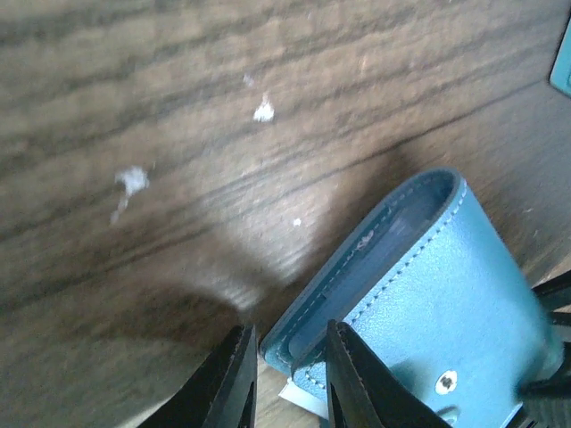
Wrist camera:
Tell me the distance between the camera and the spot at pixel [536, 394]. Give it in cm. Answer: About 12.8 centimetres.
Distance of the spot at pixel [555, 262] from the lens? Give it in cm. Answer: About 19.2 centimetres.
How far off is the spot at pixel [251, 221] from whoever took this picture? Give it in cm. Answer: About 8.8 centimetres.
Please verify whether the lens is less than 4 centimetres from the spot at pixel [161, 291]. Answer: No.
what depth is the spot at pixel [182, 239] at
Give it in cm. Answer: About 8.1 centimetres.
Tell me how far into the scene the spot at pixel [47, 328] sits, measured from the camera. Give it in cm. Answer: About 7.1 centimetres.
